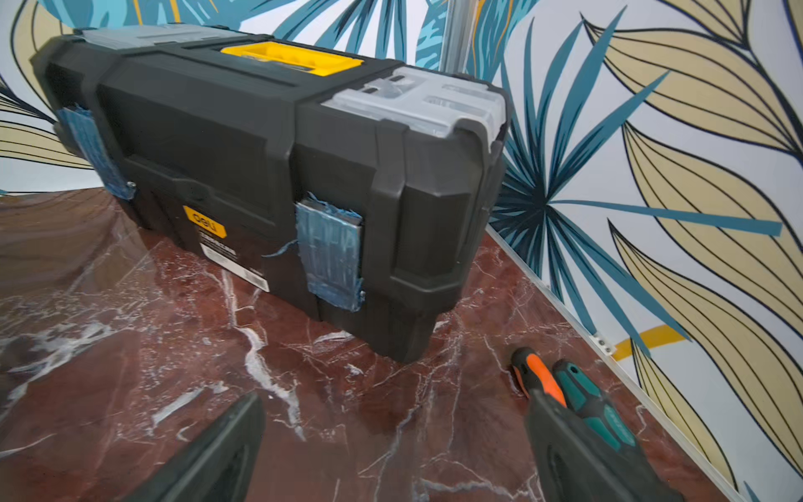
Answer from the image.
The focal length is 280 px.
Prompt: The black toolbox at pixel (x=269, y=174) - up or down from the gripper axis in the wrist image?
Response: Up.

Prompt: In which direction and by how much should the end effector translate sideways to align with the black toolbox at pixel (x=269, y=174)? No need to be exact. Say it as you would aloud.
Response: Left by eight centimetres.

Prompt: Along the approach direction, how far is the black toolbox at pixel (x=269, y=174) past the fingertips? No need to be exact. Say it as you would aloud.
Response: Eleven centimetres.

